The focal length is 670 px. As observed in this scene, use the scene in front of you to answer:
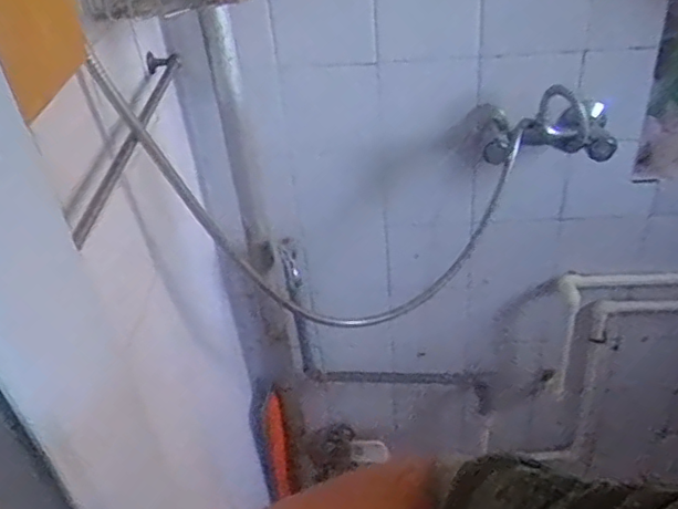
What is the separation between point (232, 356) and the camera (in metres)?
1.23

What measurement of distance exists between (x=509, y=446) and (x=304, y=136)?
841mm

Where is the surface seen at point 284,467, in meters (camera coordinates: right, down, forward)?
(-0.114, 0.447, 1.407)

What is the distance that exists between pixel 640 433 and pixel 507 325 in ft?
1.44

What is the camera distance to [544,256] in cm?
119.6

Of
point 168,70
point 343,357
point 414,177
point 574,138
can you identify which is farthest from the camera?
point 343,357

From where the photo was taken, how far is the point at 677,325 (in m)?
1.27

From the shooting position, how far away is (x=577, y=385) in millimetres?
1376

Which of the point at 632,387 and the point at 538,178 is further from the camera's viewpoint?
the point at 632,387

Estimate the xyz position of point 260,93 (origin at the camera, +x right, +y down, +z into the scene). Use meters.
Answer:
(-0.122, -0.251, 1.044)

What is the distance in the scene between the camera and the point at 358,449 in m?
1.47

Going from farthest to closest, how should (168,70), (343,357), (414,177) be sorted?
1. (343,357)
2. (414,177)
3. (168,70)

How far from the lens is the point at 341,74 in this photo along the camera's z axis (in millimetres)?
984

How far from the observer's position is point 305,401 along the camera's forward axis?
1362 mm

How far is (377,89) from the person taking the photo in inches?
39.49

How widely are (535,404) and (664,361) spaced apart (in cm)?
26.5

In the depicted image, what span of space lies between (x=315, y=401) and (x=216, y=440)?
0.786 feet

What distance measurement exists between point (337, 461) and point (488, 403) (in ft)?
1.15

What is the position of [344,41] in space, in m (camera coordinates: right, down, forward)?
(0.008, -0.296, 0.933)

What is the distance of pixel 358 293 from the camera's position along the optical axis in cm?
123.0

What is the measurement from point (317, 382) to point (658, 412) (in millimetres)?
721

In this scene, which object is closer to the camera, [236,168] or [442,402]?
[236,168]

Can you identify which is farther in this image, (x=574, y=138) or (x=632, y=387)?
(x=632, y=387)
